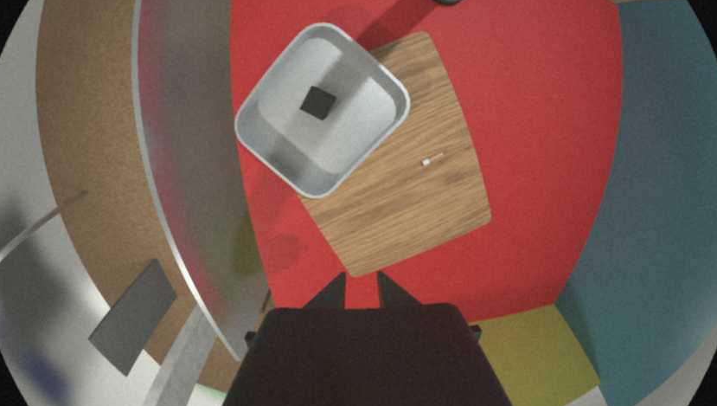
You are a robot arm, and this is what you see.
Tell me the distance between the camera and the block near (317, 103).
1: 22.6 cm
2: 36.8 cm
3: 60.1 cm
2
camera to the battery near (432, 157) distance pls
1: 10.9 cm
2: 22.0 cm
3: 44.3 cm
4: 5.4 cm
3
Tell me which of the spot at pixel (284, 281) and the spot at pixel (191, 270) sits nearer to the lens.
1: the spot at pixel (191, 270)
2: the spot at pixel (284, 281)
1
